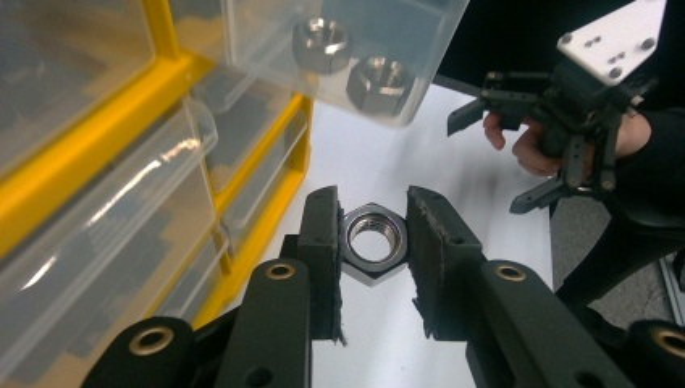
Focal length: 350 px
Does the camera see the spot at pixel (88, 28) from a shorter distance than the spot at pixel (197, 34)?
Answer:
Yes
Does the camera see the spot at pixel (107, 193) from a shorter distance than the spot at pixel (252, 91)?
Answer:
Yes
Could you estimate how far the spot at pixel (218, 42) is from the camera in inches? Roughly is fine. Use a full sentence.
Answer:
Relative to the camera, the spot at pixel (218, 42) sits at a depth of 5in.
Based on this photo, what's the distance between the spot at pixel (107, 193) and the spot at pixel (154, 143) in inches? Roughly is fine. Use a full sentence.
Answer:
Going straight from the spot at pixel (107, 193) to the spot at pixel (154, 143) covers 1in.
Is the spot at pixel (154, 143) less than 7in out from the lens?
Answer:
Yes
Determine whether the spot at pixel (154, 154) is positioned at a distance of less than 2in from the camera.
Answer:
No
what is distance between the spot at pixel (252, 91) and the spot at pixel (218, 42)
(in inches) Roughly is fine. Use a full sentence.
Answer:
A straight line from the spot at pixel (252, 91) to the spot at pixel (218, 42) would be 3in long.
